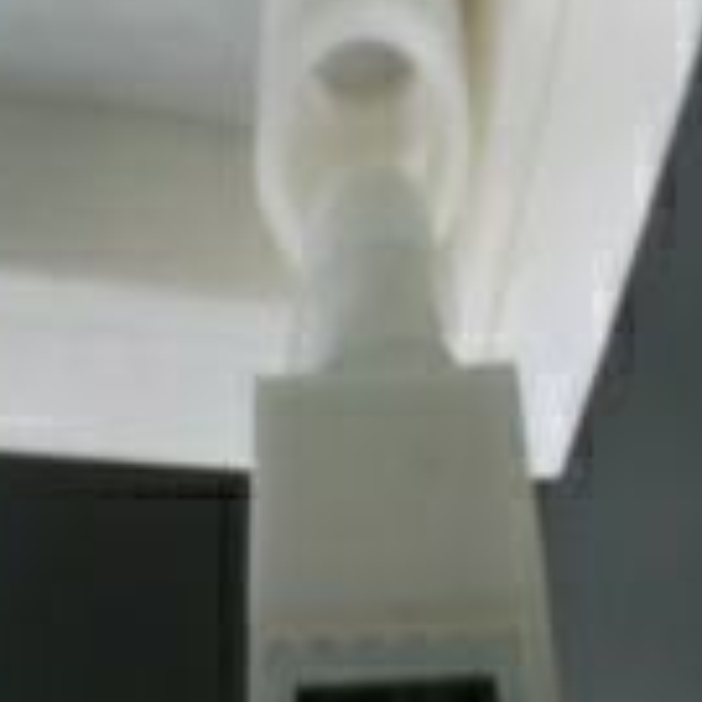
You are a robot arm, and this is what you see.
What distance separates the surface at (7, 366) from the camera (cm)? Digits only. 14.4
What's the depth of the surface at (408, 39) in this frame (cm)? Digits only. 11.9
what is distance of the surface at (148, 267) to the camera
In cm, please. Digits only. 14.0
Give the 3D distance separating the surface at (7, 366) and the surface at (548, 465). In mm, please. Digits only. 102
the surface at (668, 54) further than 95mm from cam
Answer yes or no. Yes
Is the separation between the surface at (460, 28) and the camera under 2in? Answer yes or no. No
